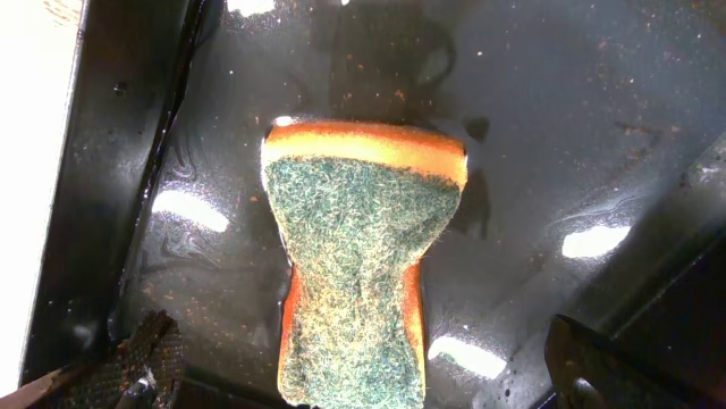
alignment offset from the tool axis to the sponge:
right by 0 cm, up by 4 cm
